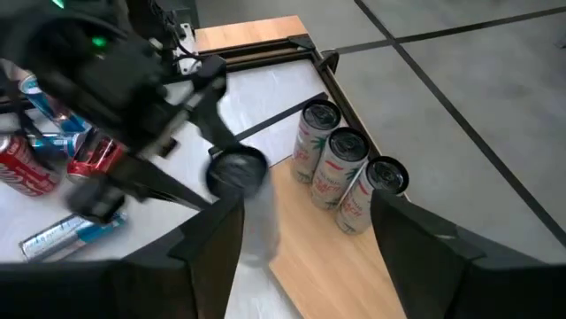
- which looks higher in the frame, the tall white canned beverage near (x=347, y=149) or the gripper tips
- The tall white canned beverage near (x=347, y=149)
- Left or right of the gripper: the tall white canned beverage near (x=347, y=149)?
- Right
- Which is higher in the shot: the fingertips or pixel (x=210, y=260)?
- The fingertips
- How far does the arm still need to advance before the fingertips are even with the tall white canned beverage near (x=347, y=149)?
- 25.5 cm
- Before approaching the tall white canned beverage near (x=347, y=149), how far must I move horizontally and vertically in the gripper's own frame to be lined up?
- 7.3 cm to the right, 6.1 cm down
